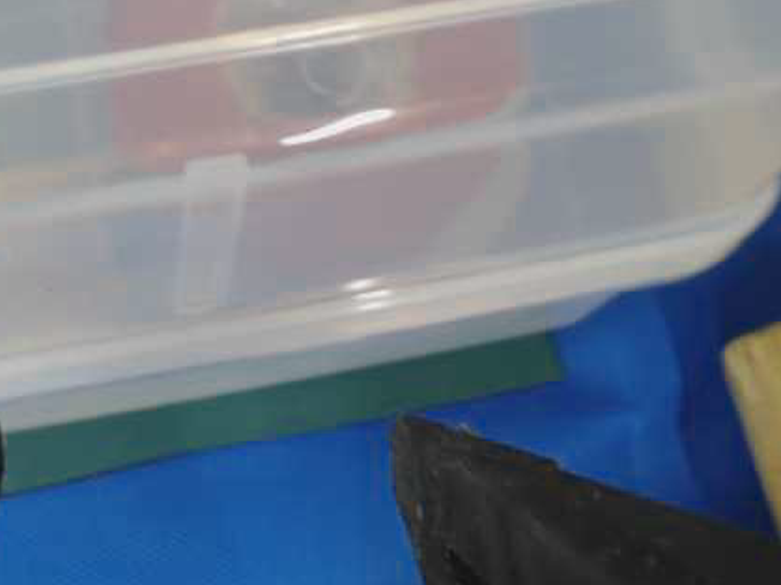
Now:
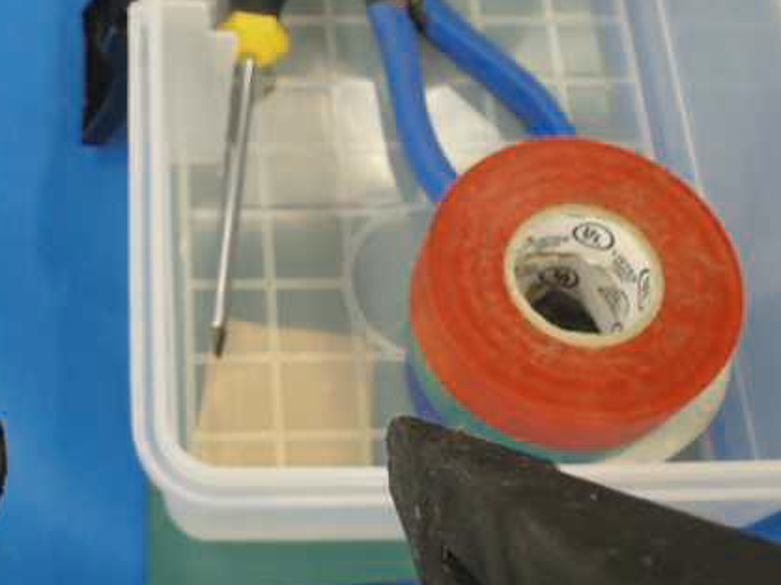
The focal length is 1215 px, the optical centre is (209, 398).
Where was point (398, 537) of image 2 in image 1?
[168, 402]
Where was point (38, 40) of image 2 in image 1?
out of view
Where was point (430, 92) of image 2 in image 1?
out of view
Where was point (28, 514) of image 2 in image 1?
out of view
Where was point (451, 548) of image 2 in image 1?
on the gripper
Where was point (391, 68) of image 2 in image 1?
out of view
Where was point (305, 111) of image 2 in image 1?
out of view
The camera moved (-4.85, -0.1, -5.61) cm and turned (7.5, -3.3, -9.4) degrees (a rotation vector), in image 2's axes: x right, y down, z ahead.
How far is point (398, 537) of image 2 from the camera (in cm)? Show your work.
Match in image 1: (168, 402)
Lens distortion: small
Corrected for the turn = (168, 402) rotated by (-7.5, 3.3, 9.4) degrees = (225, 560)
Parallax in x = 225 − 398 = -173 px
Pixels from centre = 225 − 209 = 16 px
Depth = (focal length × move right − pixels from centre × move ahead) ÷ parallax = (1215 × (-4.85) − 16 × (-5.61)) ÷ (-173) = (-5892.75 − (-89.76)) ÷ (-173) = -5802.99 ÷ (-173) = 33.5 cm
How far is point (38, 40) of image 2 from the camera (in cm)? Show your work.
Match in image 1: out of view, so can't triangulate
Depth by eye ≈ 39.4 cm
